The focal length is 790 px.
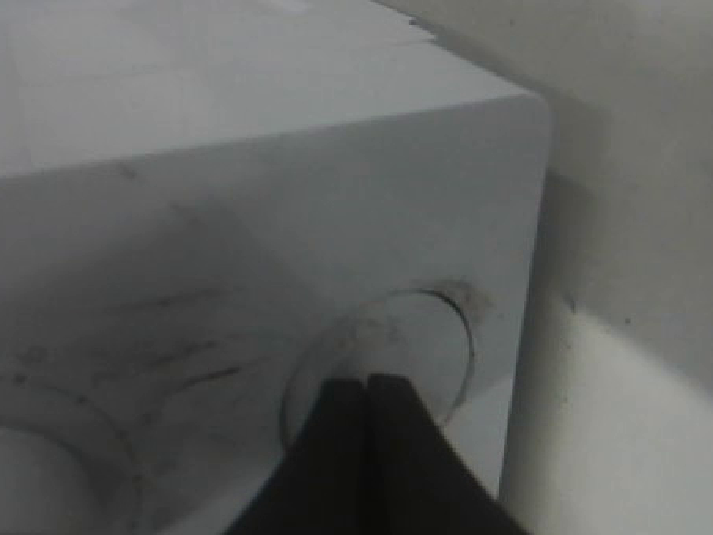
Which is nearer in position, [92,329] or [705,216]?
[92,329]

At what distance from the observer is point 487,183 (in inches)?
4.60

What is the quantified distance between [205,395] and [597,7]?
0.09 metres

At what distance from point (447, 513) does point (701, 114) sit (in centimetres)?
7.2

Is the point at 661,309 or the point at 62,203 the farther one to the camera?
the point at 661,309

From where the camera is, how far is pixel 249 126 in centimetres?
9.7

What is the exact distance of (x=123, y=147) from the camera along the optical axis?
90mm

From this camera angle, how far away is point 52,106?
3.92 inches

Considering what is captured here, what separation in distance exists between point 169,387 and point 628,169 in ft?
0.27

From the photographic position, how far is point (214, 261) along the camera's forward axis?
9.9 centimetres

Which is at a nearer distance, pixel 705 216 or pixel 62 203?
pixel 62 203

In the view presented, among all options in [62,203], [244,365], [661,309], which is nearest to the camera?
[62,203]

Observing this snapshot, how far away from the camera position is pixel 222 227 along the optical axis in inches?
3.85

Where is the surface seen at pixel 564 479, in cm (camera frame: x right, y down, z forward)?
(4.3, 4.3, 16.4)

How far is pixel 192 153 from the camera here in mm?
92

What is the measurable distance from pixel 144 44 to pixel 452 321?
66mm

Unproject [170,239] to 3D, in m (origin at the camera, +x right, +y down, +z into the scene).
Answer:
(-0.022, -0.003, 0.095)

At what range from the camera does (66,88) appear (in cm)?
10.5

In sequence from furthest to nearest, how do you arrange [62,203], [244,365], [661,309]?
[661,309]
[244,365]
[62,203]

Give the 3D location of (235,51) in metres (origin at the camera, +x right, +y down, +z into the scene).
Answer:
(-0.019, -0.035, 0.125)

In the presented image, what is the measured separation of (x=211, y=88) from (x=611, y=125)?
67 millimetres

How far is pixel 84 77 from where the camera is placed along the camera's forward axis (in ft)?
0.36

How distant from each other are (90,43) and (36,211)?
4.9 centimetres
